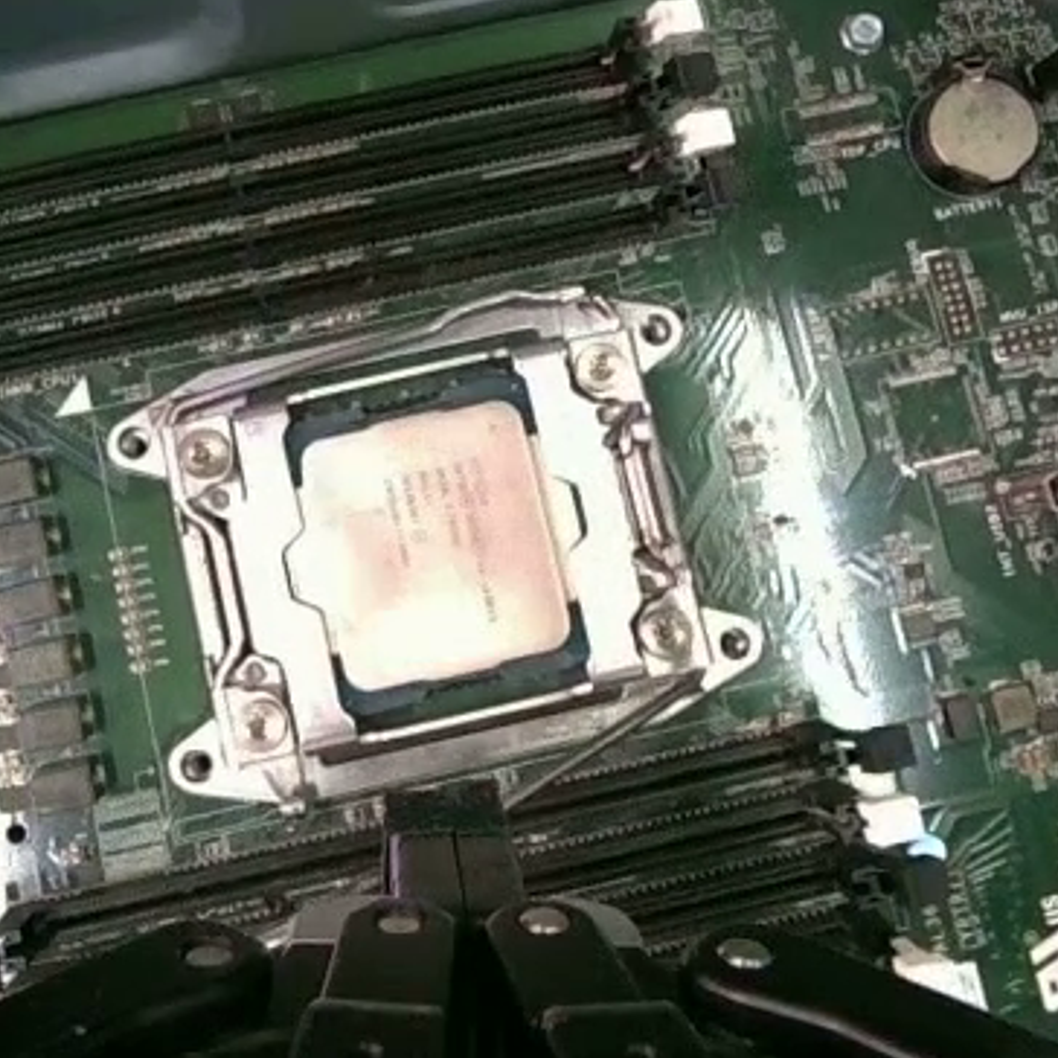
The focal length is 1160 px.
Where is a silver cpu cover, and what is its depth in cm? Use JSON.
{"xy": [472, 536], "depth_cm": 19.2}
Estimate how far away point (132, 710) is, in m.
0.20
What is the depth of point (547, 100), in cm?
21.1
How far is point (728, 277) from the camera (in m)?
0.21
